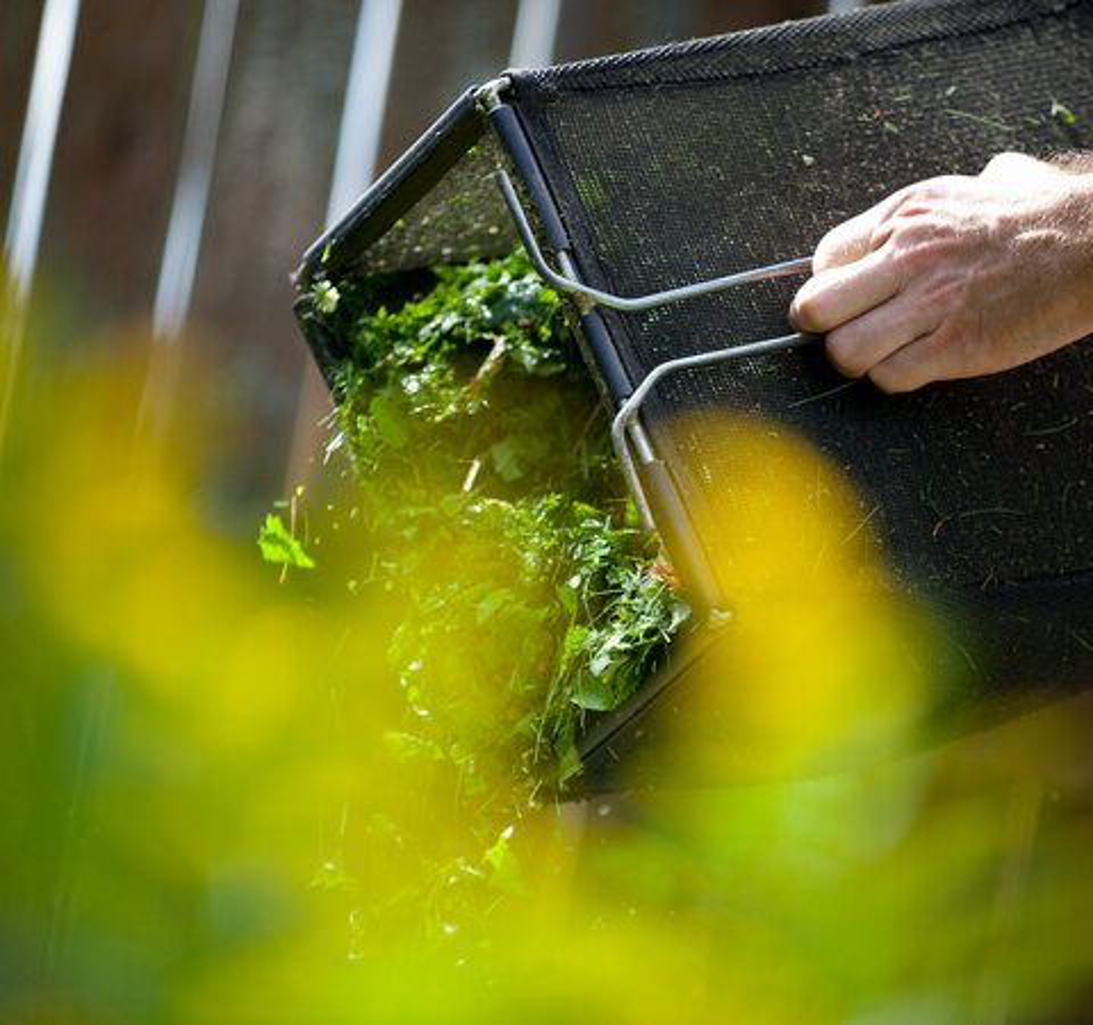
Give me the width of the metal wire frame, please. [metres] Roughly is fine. 0.1
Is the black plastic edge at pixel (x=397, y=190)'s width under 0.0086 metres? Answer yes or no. No.
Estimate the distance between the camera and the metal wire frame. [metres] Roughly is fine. 1.2
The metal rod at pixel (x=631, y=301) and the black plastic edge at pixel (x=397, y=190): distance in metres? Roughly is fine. 0.2
